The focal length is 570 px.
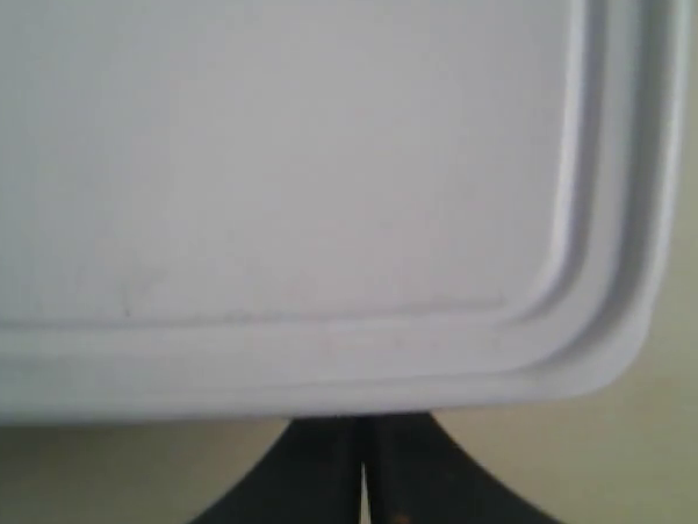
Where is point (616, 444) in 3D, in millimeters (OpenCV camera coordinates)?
(76, 52, 167)

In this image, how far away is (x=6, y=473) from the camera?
0.177 metres

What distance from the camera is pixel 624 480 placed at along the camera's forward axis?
168 millimetres

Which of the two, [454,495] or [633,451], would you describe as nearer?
[454,495]

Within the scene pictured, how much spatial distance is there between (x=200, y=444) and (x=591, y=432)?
0.371ft

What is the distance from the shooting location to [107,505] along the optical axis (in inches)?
6.95

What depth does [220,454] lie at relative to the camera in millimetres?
173

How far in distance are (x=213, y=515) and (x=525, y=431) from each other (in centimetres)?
12.2

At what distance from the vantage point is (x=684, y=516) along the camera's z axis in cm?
16.9

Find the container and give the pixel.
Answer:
(274, 153)

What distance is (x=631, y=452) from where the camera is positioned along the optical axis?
16.7cm

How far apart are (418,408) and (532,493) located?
0.318 feet

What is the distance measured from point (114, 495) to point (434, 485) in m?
0.138

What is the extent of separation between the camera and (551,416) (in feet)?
0.546

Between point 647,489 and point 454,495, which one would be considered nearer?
point 454,495

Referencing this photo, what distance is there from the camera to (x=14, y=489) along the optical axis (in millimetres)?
177

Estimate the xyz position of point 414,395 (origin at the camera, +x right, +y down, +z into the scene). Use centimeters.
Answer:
(1.1, 2.3, 9.8)
